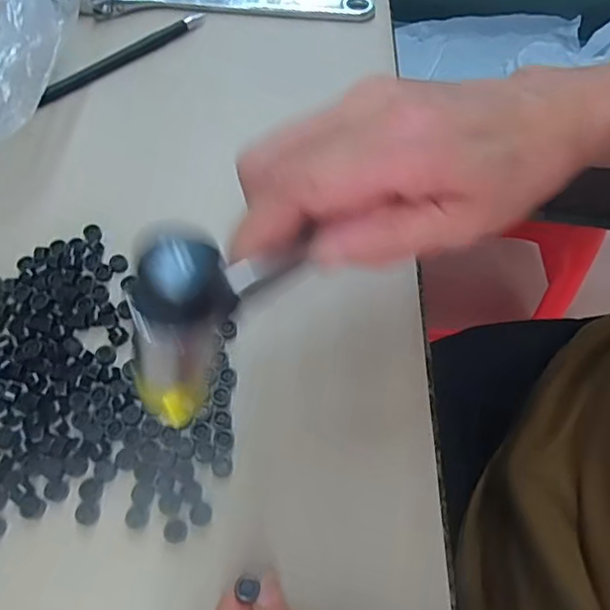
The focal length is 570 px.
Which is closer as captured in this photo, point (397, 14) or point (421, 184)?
point (421, 184)

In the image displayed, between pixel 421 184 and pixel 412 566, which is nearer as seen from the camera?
pixel 421 184

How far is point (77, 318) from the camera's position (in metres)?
0.29

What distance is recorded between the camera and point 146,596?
23.4cm

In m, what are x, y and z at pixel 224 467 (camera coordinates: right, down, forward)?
(-0.035, 0.071, 0.259)

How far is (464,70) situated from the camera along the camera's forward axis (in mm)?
753

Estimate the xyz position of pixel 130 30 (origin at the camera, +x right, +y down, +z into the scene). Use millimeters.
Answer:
(-129, -202, 407)

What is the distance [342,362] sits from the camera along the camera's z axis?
0.917 ft

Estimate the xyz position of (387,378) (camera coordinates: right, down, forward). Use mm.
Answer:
(40, 35, 280)

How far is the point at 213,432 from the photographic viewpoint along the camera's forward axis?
0.865 ft

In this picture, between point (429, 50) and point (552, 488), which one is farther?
point (429, 50)

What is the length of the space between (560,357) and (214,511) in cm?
21.4

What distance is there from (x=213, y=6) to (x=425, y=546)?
378 millimetres

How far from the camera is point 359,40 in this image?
41.3cm

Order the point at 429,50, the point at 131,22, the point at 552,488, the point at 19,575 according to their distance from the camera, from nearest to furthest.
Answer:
the point at 19,575 < the point at 552,488 < the point at 131,22 < the point at 429,50

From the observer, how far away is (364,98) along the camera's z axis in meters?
0.18

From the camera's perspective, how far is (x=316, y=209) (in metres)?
0.18

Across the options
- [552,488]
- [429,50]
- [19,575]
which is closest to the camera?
[19,575]

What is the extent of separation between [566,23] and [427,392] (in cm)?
68.1

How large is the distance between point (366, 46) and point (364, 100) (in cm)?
26.8

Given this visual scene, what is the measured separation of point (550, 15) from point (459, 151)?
2.308ft

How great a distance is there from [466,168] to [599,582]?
7.44 inches

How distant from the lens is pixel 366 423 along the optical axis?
0.907 ft
